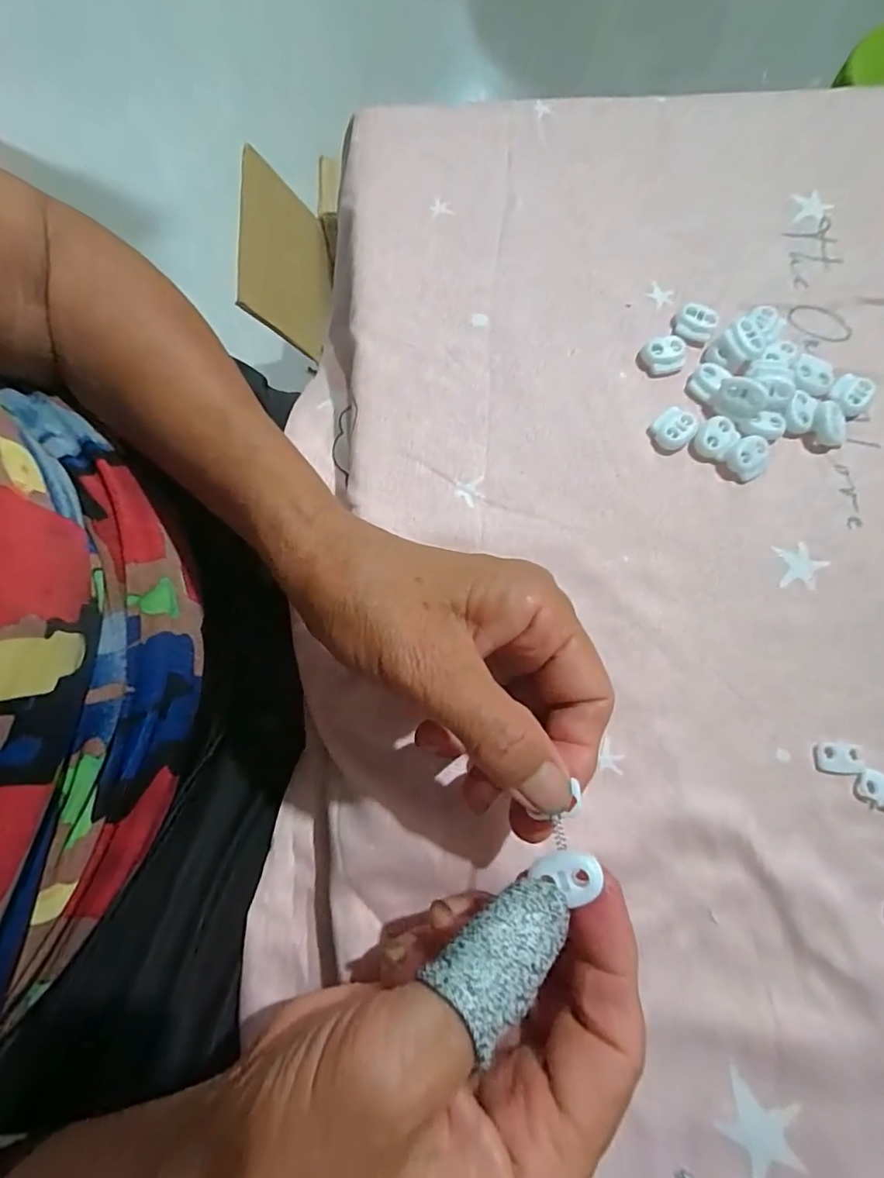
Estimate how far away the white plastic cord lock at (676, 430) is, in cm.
25.5
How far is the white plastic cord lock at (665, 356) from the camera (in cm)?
26.4
